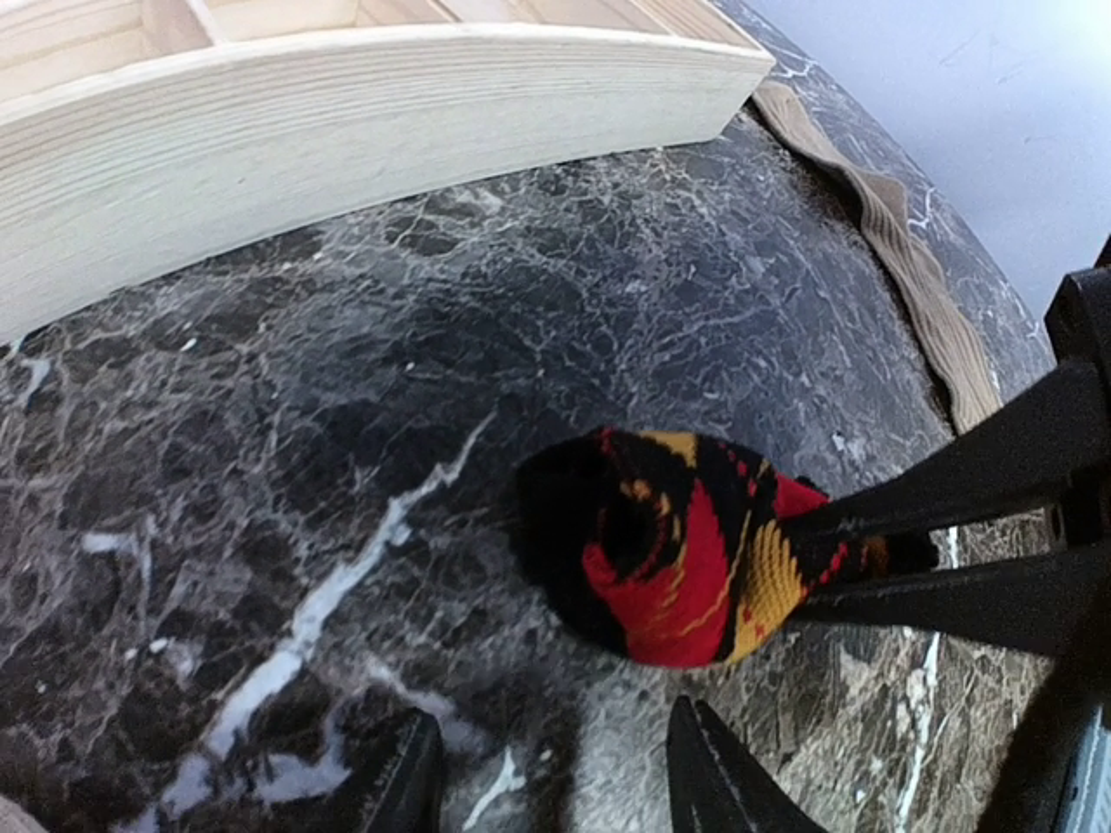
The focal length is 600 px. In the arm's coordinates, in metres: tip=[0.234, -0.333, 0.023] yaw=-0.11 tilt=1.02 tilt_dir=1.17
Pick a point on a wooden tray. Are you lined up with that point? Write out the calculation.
Wooden tray: at (179, 131)
Going straight down, the gripper lands at: (520, 734)
Offset right in the image ~ -0.086 m
Offset up in the image ~ 0.090 m
Image right, in the arm's axes = (cos(yaw), sin(yaw)) = (cos(-0.11), sin(-0.11)) = (0.994, -0.110)
Image up, in the arm's axes = (-sin(yaw), cos(yaw)) = (0.110, 0.994)
Move = offset right * image right + offset up * image up = -0.086 * (0.994, -0.110) + 0.090 * (0.110, 0.994) = (-0.076, 0.099) m
New position = tip + move = (0.234, -0.333) + (-0.076, 0.099) = (0.158, -0.234) m
Distance to move = sqrt((-0.076)**2 + 0.099**2) = 0.125 m
Lined up (within 0.02 m)? 0.125 >= 0.02, so no
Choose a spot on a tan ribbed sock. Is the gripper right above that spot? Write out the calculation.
Tan ribbed sock: at (950, 342)
Going straight down, the gripper lands at: (520, 734)
Offset right in the image ~ 0.245 m
Offset up in the image ~ 0.171 m
Image right, in the arm's axes = (cos(yaw), sin(yaw)) = (cos(-0.11), sin(-0.11)) = (0.994, -0.110)
Image up, in the arm's axes = (-sin(yaw), cos(yaw)) = (0.110, 0.994)
Move = offset right * image right + offset up * image up = 0.245 * (0.994, -0.110) + 0.171 * (0.110, 0.994) = (0.262, 0.143) m
New position = tip + move = (0.234, -0.333) + (0.262, 0.143) = (0.496, -0.190) m
Distance to move = sqrt(0.262**2 + 0.143**2) = 0.298 m
Lined up (within 0.02 m)? 0.298 >= 0.02, so no
